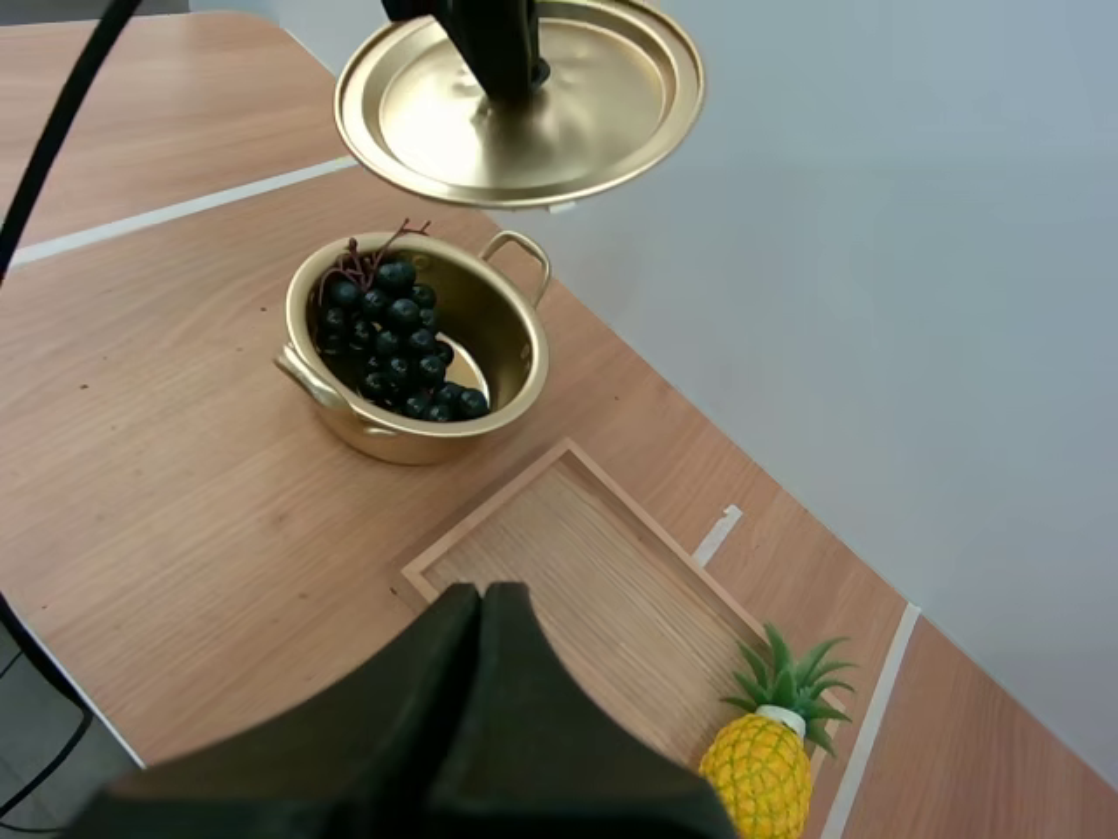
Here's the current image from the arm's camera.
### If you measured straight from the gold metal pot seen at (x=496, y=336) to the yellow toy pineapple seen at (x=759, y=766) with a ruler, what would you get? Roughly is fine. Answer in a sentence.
The vector from the gold metal pot seen at (x=496, y=336) to the yellow toy pineapple seen at (x=759, y=766) has a length of 316 mm.

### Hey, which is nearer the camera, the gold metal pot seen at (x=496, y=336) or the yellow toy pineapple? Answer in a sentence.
For the gold metal pot seen at (x=496, y=336) versus the yellow toy pineapple, closer to the camera is the yellow toy pineapple.

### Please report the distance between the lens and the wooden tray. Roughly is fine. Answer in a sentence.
The camera is separated from the wooden tray by 434 mm.

